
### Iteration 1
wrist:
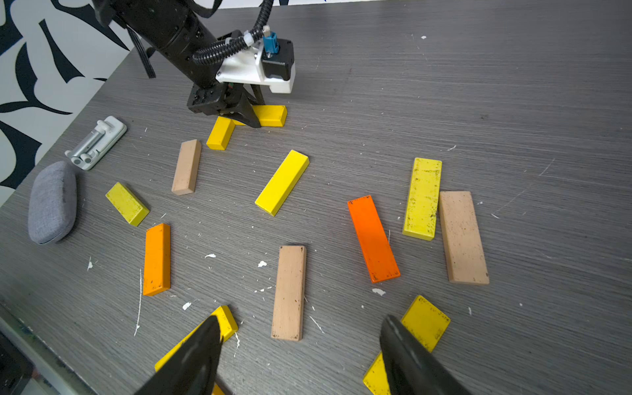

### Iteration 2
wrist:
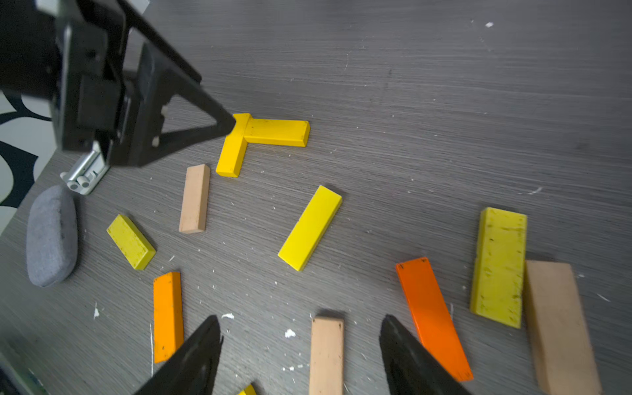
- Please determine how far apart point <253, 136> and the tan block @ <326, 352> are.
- Roughly 25.5 cm.
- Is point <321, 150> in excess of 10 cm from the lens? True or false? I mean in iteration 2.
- True.
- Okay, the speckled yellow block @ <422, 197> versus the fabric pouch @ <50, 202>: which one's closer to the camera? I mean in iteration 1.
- The speckled yellow block.
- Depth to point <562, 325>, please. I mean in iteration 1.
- Roughly 18.6 cm.
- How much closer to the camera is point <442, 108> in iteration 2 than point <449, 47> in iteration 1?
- 8.1 cm.
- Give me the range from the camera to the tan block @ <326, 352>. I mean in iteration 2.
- Roughly 20.1 cm.
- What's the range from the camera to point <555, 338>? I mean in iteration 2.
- Roughly 16.4 cm.
